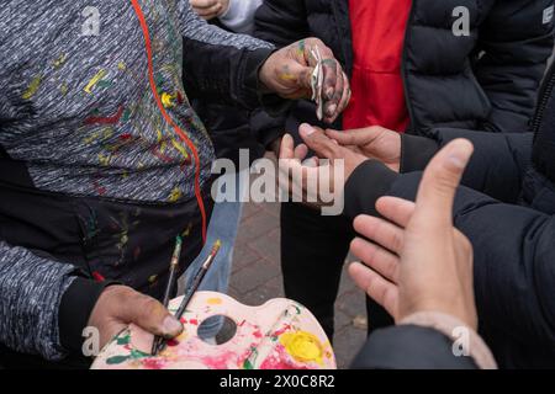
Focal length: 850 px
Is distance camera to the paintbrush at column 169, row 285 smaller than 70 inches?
Yes
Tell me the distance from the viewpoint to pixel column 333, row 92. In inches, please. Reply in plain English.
Its depth is about 39.0 inches.
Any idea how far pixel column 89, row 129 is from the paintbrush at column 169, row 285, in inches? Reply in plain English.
About 7.0 inches, straight-line.
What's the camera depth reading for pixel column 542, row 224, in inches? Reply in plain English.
Roughly 30.6 inches.
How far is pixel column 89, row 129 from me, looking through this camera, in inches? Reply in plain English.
The camera is 33.7 inches from pixel column 89, row 129.
